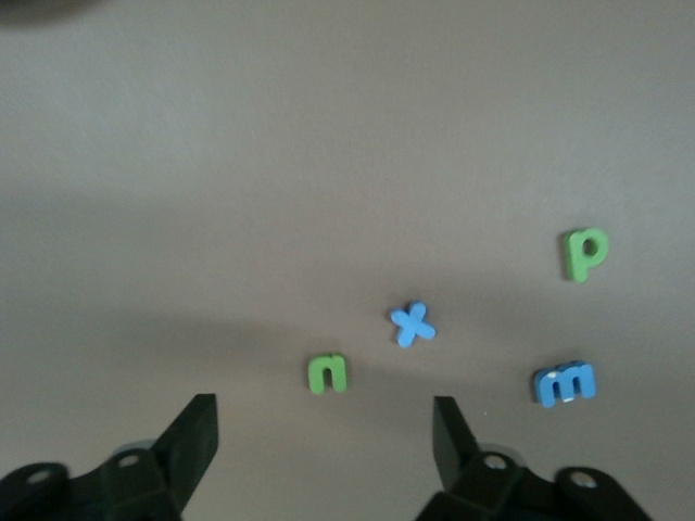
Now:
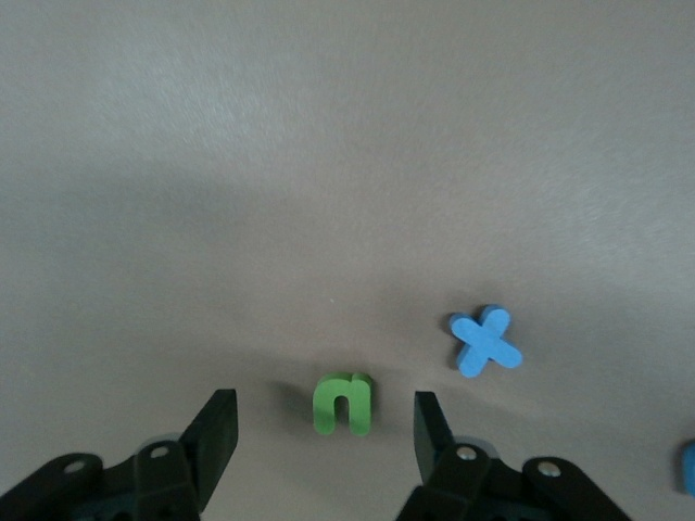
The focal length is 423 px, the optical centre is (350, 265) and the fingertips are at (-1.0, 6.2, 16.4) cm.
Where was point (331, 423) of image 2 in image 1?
[321, 385]
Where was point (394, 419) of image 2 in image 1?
[361, 378]
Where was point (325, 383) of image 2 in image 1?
[314, 360]
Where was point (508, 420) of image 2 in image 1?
[431, 371]
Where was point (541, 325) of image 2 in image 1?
[445, 310]
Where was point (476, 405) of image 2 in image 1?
[411, 364]
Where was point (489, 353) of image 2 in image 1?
[415, 331]
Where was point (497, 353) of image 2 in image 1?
[420, 330]
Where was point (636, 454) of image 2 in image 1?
[509, 383]
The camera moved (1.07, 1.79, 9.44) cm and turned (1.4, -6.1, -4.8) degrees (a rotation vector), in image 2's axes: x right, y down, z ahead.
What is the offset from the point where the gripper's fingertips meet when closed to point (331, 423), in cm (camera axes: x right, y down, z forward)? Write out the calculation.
Same point in image 1: (321, 385)
Lens distortion: small
Corrected for the turn = (321, 385) rotated by (-1.4, 6.1, 4.8) degrees = (356, 395)
Parallax in y = 395 − 423 = -28 px
Pixels from centre = 395 − 265 = 130 px
Depth = (focal length × move down − pixels from centre × move ahead) / parallax = (423 × 1.79 − 130 × 9.44) / (-28) = (757.17 − 1227.2) / (-28) = -470.03 / (-28) = 16.8 cm
Right of the camera = (x − centre x) × depth / focal length = (331 − 350) × 16.8 / 423 = -0.8 cm
Down from the camera = (y − centre y) × depth / focal length = (423 − 265) × 16.8 / 423 = 6.3 cm
Offset = (right, down, depth) − fingertips = (-0.8, 6.3, 16.8) − (-1.0, 6.2, 16.4) = (0.2, 0.1, 0.4) cm
Is that point where the fingertips would close? yes
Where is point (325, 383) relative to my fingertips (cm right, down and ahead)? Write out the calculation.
Same point in image 1: (314, 360)
Lens distortion: small
Corrected for the turn = (314, 360) rotated by (-1.4, 6.1, 4.8) degrees = (351, 369)
Parallax in x = 351 − 325 = 26 px
Pixels from centre = 351 − 350 = 1 px
Depth = (focal length × move right − pixels from centre × move ahead) / parallax = (423 × 1.07 − 1 × 9.44) / 26 = (452.61 − 9.44) / 26 = 443.17 / 26 = 17.0 cm
Right of the camera = (x − centre x) × depth / focal length = (325 − 350) × 17.0 / 423 = -1.0 cm
Down from the camera = (y − centre y) × depth / focal length = (383 − 265) × 17.0 / 423 = 4.7 cm
Offset = (right, down, depth) − fingertips = (-1.0, 4.7, 17.0) − (-1.0, 6.2, 16.4) = (0.0, -1.5, 0.6) cm
Is that point where the fingertips would close? maybe
